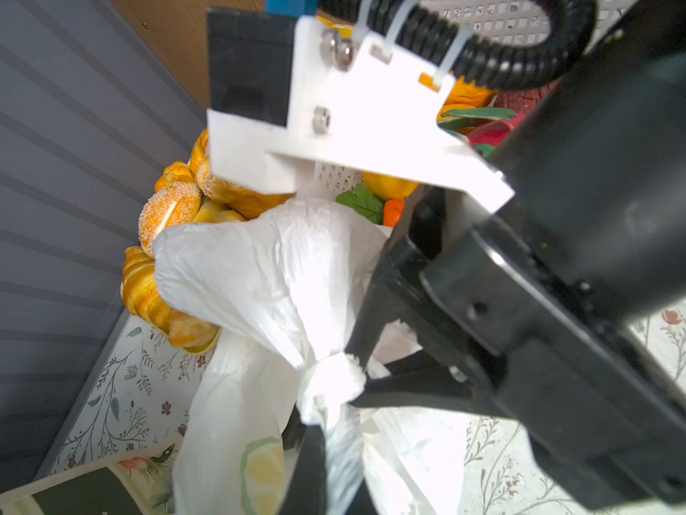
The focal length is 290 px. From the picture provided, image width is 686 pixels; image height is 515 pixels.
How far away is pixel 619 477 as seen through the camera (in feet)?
0.198

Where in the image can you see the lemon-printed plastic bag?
[270, 276]

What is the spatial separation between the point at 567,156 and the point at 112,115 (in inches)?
20.21

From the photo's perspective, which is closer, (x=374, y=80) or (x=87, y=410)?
(x=374, y=80)

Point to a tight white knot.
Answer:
[330, 379]

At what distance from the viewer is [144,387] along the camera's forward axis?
39.3 centimetres

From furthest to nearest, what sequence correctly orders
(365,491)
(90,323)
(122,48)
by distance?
1. (90,323)
2. (122,48)
3. (365,491)

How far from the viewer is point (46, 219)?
0.352 meters

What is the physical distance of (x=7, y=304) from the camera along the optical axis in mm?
341

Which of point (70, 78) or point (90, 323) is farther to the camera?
point (90, 323)

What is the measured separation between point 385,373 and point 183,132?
518 millimetres

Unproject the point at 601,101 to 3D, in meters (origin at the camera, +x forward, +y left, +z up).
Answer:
(0.065, -0.055, 0.031)

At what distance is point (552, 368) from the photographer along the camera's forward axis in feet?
0.171

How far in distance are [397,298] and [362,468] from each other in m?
0.041

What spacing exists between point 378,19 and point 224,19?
0.042 metres

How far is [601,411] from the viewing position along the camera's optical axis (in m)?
0.053

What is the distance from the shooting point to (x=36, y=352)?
15.03 inches

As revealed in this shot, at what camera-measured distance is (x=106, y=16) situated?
34.7 cm

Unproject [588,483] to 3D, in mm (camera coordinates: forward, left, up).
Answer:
(63, -51, -44)
